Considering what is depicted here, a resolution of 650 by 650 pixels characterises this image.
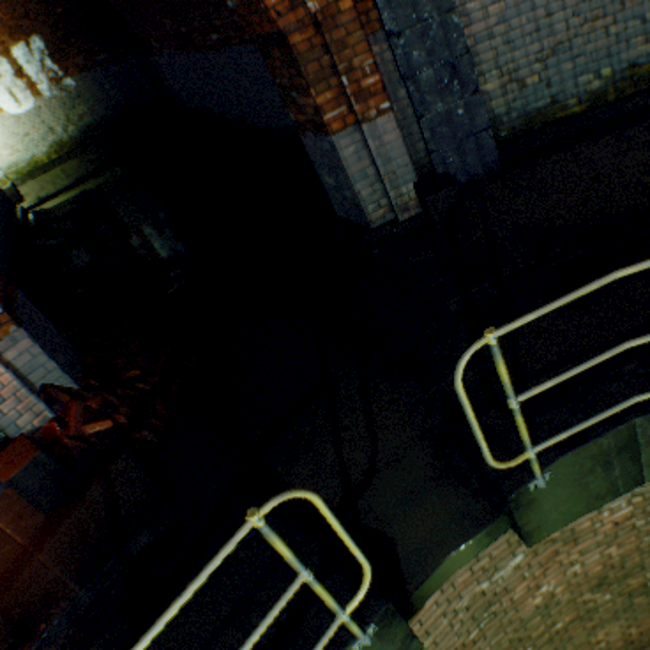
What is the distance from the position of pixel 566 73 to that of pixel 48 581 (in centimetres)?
631

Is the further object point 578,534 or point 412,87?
point 412,87

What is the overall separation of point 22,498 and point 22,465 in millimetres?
457

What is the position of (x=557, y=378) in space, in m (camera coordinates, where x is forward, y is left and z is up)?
(3.02, -1.33, -0.30)

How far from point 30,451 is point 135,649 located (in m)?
3.04

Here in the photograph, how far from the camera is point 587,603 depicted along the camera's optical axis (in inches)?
200

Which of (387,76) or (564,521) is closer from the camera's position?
(564,521)

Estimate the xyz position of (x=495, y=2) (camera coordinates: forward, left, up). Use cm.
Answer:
(508, -161, 299)

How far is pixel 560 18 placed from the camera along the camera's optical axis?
5.09m

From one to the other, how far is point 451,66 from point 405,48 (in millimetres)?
468

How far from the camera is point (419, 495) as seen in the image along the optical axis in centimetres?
419

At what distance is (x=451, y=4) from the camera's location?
495 centimetres

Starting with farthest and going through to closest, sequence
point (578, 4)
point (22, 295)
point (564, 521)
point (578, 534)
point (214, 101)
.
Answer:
point (214, 101) → point (22, 295) → point (578, 4) → point (578, 534) → point (564, 521)

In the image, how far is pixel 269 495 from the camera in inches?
176

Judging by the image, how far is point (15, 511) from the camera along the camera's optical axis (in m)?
5.03

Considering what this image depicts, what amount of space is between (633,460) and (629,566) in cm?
201

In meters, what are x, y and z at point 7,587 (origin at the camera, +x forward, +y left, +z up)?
(4.62, 2.30, -1.96)

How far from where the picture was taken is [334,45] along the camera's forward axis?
513cm

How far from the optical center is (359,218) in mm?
6393

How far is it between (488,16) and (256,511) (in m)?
4.89

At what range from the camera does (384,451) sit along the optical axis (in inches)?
178

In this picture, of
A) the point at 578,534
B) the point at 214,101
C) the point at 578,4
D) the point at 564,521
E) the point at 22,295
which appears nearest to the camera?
the point at 564,521

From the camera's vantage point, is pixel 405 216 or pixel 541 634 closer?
pixel 541 634
